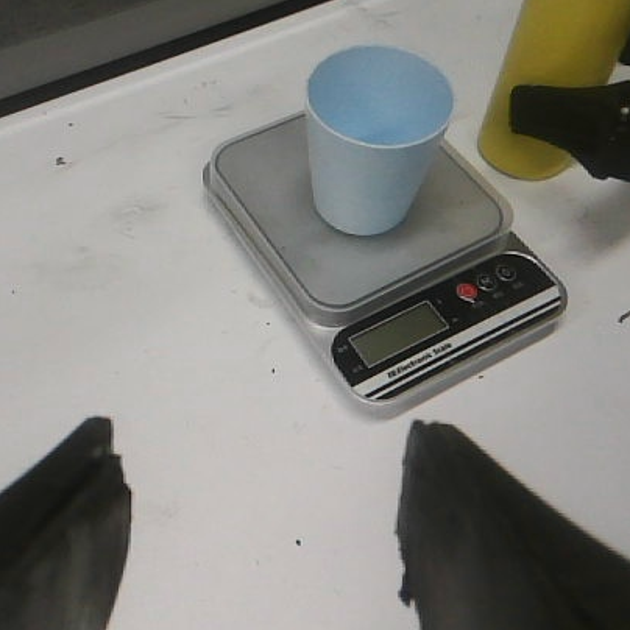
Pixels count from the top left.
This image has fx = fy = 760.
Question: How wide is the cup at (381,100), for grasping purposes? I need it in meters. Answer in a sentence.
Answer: The width of the cup at (381,100) is 0.066 meters.

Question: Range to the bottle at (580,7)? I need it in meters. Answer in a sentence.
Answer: The bottle at (580,7) is at a depth of 0.412 meters.

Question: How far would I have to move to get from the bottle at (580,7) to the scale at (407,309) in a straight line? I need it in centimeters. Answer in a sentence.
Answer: Between the bottle at (580,7) and the scale at (407,309), the distance is 18.6 centimeters.

